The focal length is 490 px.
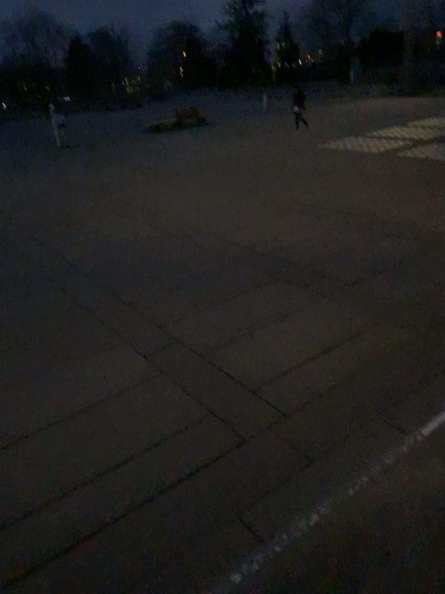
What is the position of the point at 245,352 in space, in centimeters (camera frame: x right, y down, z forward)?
(22, 57, 454)

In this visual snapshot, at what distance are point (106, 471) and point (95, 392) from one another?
96 cm

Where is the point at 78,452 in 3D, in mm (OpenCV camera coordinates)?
(-1018, 1154, 3523)

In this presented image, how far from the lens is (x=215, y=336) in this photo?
478 cm

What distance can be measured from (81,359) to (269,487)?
7.63 ft

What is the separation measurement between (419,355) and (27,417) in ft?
10.9

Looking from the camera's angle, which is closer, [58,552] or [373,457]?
[58,552]

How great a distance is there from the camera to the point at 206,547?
273cm

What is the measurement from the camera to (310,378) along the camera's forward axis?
13.5 feet

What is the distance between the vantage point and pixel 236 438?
11.7ft

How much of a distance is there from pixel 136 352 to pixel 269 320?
1336 mm

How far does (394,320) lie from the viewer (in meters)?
4.91

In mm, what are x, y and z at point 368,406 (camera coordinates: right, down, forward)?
(1112, 873, 3732)

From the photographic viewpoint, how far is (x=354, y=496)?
2.80 meters

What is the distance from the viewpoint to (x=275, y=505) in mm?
2947

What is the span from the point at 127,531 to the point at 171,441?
2.56ft

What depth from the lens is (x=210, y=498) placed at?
306 cm

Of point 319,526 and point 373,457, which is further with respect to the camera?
point 373,457

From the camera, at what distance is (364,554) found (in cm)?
233

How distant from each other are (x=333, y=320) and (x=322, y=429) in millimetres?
1580
